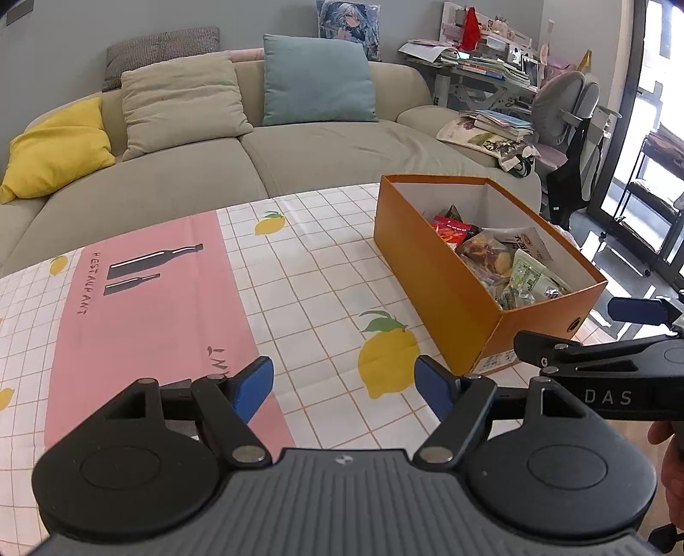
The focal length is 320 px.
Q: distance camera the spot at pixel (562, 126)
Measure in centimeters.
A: 100.2cm
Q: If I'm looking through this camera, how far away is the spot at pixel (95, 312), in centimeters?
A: 35.3cm
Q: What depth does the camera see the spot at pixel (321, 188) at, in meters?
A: 0.684m
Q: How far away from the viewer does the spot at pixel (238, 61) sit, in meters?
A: 1.011m
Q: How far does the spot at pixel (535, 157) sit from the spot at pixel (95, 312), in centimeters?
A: 139.7cm
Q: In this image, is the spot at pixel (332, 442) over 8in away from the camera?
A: Yes
